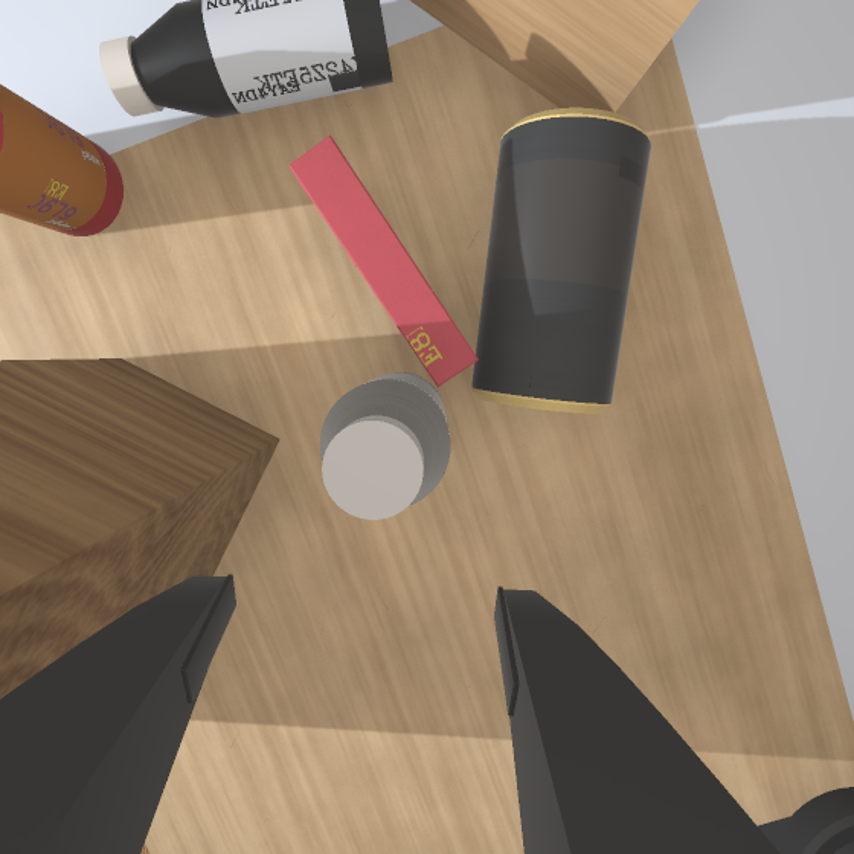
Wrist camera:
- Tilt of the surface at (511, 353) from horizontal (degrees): 37
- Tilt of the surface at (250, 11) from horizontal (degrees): 9
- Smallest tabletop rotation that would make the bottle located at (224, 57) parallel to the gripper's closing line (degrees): 13
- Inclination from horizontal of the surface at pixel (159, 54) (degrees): 23
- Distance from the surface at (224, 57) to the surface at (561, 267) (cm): 17.1
